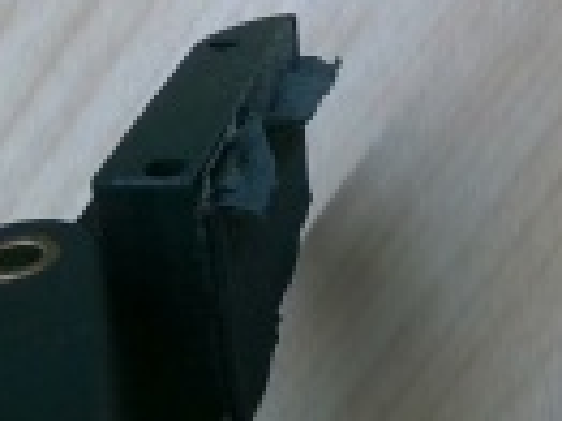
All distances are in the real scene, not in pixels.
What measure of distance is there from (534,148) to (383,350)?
30 millimetres

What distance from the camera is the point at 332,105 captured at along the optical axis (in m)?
0.118

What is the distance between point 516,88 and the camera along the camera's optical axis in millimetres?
114

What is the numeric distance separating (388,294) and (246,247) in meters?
0.033

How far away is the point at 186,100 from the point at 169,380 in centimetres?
2.4

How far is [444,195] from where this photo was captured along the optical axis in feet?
0.367

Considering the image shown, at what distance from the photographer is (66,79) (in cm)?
12.7

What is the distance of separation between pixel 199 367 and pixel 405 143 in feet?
0.158

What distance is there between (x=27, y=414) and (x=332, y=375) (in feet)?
0.173

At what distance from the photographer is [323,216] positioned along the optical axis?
114 mm

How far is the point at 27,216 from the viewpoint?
0.400 ft

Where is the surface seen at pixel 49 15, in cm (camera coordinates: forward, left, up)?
(13.0, 3.0, 2.6)

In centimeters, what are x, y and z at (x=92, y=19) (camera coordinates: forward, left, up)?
(12.8, 2.4, 2.5)

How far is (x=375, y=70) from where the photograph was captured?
11.8 cm

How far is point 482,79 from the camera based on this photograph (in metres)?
0.115

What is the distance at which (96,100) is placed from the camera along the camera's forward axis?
125 mm

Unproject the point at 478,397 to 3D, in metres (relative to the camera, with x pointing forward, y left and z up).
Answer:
(0.104, -0.022, -0.021)

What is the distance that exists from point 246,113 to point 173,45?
44 millimetres
